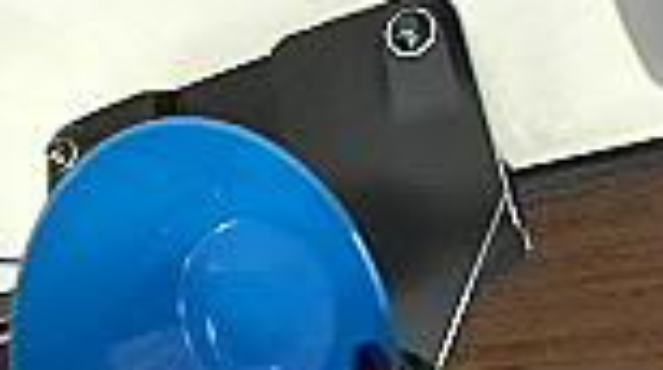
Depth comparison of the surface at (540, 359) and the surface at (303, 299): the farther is the surface at (540, 359).
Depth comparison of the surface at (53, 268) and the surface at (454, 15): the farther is the surface at (454, 15).
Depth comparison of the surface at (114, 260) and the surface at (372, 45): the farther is the surface at (372, 45).
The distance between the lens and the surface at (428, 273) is 38.4 cm.
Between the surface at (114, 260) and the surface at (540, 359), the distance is 64.4 cm.
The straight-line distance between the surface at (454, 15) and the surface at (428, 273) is 27.4 cm.
